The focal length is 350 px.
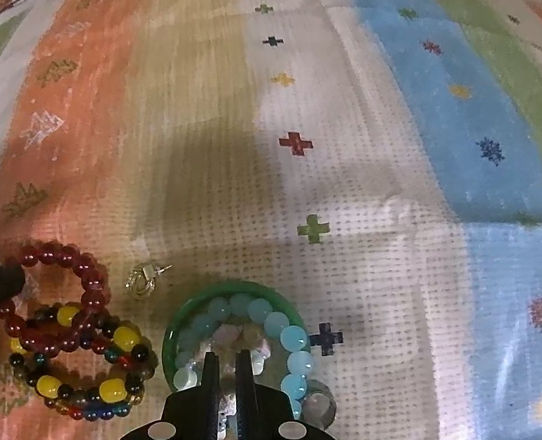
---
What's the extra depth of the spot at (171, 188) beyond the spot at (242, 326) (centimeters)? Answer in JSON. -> {"answer_cm": 3}
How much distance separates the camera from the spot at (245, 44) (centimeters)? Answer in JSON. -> {"answer_cm": 26}
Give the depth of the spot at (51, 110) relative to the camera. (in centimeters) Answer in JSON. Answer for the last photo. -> {"answer_cm": 24}
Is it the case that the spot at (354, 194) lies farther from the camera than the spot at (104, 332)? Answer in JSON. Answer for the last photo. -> {"answer": true}
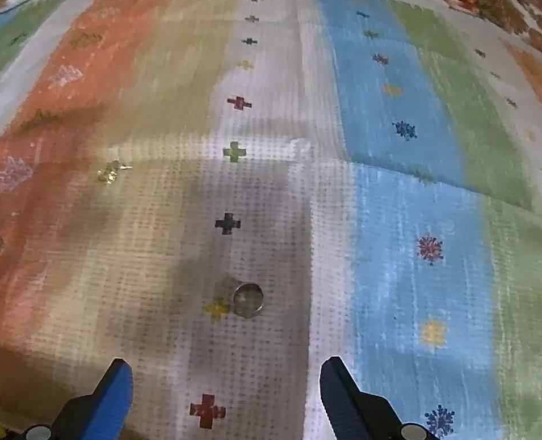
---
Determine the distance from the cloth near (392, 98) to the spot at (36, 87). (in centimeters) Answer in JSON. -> {"answer_cm": 36}
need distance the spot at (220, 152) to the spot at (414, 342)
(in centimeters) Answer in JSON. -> {"answer_cm": 18}
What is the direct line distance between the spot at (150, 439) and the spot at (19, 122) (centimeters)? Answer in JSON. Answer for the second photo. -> {"answer_cm": 30}
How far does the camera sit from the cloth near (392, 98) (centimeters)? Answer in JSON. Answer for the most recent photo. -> {"answer_cm": 31}
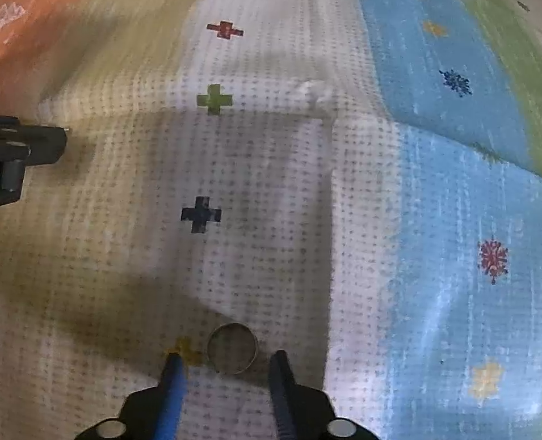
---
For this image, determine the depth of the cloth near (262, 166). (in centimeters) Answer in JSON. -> {"answer_cm": 15}
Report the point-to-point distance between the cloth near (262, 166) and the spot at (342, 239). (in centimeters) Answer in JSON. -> {"answer_cm": 4}
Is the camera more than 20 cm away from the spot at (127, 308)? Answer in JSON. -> {"answer": false}
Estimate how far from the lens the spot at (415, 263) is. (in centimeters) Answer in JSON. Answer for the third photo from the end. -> {"answer_cm": 17}
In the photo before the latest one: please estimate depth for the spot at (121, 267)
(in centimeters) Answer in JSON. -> {"answer_cm": 20}
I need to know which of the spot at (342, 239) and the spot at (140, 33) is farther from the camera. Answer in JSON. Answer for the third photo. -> {"answer": "spot at (140, 33)"}
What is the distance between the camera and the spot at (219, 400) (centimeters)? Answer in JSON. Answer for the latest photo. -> {"answer_cm": 11}
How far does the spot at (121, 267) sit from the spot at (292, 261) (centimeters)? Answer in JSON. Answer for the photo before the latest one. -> {"answer_cm": 11}
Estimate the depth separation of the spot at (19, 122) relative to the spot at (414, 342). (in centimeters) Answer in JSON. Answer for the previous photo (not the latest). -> {"answer_cm": 7}
